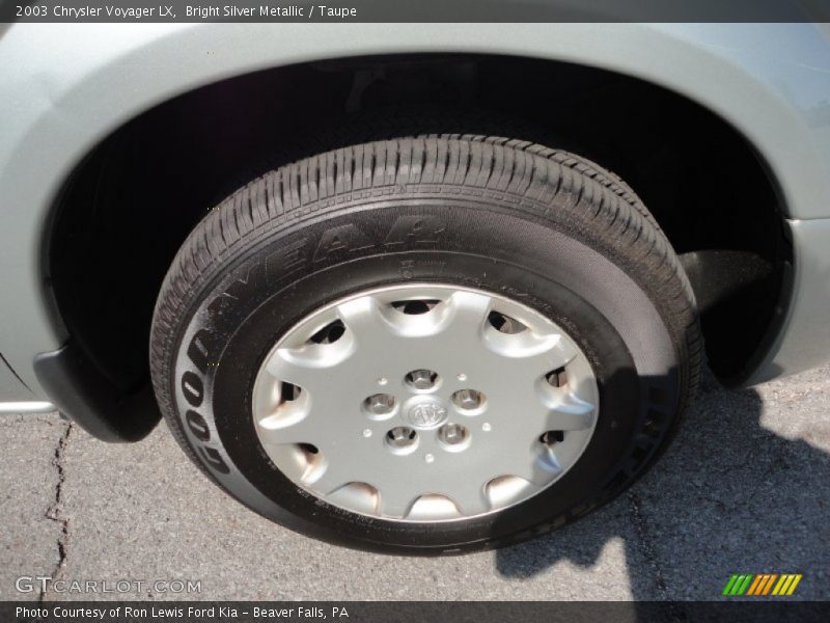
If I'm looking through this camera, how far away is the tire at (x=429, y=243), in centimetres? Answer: Roughly 131.9 centimetres.
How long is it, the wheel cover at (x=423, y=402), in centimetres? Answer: Roughly 41.2 centimetres.
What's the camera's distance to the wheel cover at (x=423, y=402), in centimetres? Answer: Roughly 143.9 centimetres.
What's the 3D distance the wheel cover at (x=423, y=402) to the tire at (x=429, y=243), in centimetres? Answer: Roughly 21.9 centimetres.
